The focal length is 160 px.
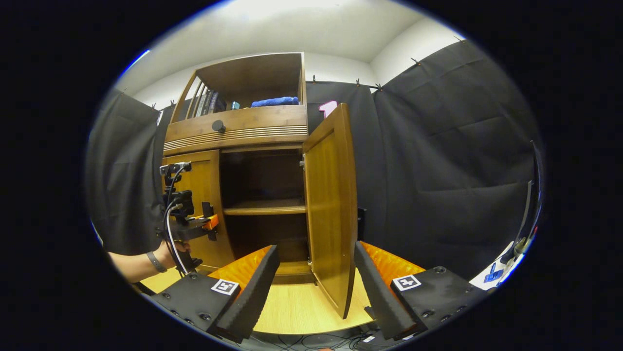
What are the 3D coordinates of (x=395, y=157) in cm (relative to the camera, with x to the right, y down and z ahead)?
(62.6, -18.7, 103.7)

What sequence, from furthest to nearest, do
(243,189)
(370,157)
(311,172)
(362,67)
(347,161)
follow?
1. (362,67)
2. (370,157)
3. (243,189)
4. (311,172)
5. (347,161)

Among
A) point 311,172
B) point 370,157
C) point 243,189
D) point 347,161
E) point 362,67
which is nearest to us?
point 347,161

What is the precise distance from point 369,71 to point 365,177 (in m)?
1.98

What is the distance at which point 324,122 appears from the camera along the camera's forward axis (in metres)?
0.26

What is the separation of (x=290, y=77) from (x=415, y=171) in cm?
99.6

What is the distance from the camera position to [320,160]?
31.6 cm

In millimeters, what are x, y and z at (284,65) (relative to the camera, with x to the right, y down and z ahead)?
(-144, -661, 584)

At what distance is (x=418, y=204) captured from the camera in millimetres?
798

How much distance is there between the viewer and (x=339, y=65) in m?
1.65

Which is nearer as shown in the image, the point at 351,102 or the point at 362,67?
the point at 351,102

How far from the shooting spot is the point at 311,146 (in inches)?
14.67

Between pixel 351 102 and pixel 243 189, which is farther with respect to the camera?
pixel 351 102

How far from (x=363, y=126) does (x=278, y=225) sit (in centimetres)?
102.4

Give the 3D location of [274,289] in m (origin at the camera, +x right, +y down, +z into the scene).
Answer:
(-0.154, 0.502, 0.462)

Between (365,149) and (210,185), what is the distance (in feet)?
3.41

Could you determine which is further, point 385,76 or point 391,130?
point 385,76

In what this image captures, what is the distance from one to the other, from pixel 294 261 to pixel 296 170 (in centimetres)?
51.4

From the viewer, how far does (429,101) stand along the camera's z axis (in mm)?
638

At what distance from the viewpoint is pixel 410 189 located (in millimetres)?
887

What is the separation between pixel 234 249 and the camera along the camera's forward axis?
0.44m

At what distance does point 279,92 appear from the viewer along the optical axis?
83.0cm

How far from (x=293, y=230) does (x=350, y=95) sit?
1280 millimetres
